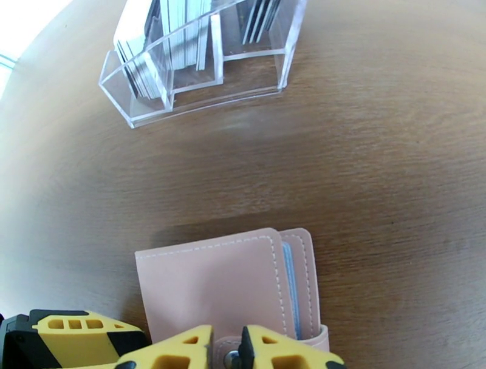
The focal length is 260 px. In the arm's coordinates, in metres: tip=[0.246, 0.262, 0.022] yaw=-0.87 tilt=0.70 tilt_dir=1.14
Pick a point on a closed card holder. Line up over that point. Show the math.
Closed card holder: pixel (224, 285)
Spot straight below the gripper: (244, 328)
Offset right in the image ≈ -0.006 m
Offset up in the image ≈ 0.017 m
Image right, in the arm's axes = (cos(yaw), sin(yaw)) = (cos(-0.87), sin(-0.87)) = (0.645, -0.764)
Image up, in the arm's axes = (-sin(yaw), cos(yaw)) = (0.764, 0.645)
Move = offset right · image right + offset up · image up = -0.006 · (0.645, -0.764) + 0.017 · (0.764, 0.645) = (0.009, 0.016) m
Target = tip + move = (0.246, 0.262) + (0.009, 0.016) = (0.255, 0.278) m
Distance to move = √(0.009² + 0.016²) = 0.018 m
Lined up before moving (within 0.02 m)? 0.018 < 0.02, so yes
